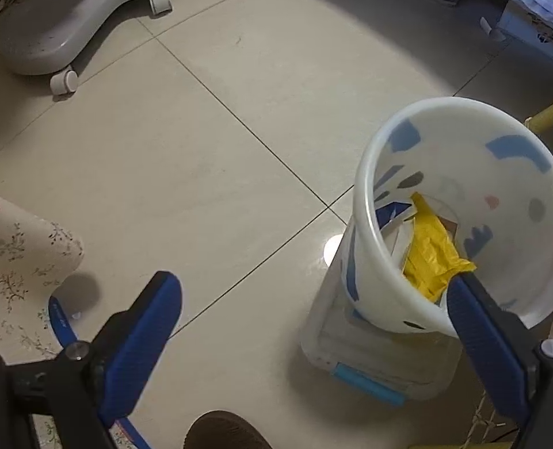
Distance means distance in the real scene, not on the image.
**Question:** How far is pixel (491, 204) located from pixel (191, 93)?
**Answer:** I'd say 56.4 cm.

**Question:** What's the depth of pixel (191, 93) in this frame?
**Answer:** I'd estimate 64.5 cm.

**Question:** More than 40 cm between the camera and pixel (461, 138)? (Y/N)
**Answer:** N

**Question:** the depth at pixel (491, 204)?
**Answer:** Roughly 30.8 cm.

